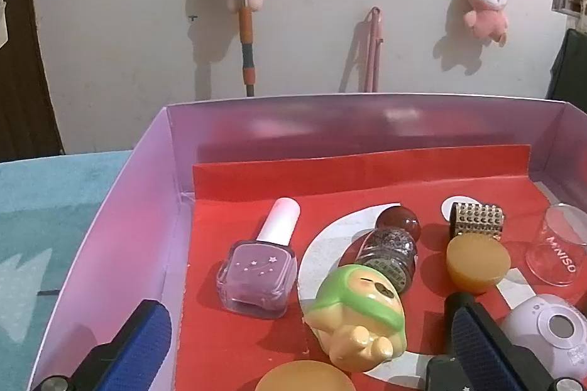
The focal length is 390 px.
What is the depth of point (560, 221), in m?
0.190
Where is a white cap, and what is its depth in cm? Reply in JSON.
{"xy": [282, 217], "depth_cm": 22.1}
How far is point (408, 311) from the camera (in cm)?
18.8
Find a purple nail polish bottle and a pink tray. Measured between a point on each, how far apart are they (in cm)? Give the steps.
Purple nail polish bottle: pixel (254, 282), depth: about 18.1 cm
Pink tray: pixel (132, 254), depth: about 16.6 cm
Offset in the image plane: about 5.8 cm
Depth offset = 18.1 - 16.6 = 1.5 cm
Straight-line distance = sqrt(offset in the image plane^2 + depth offset^2) = sqrt(5.8^2 + 1.5^2) = 6.0 cm
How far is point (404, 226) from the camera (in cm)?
20.8
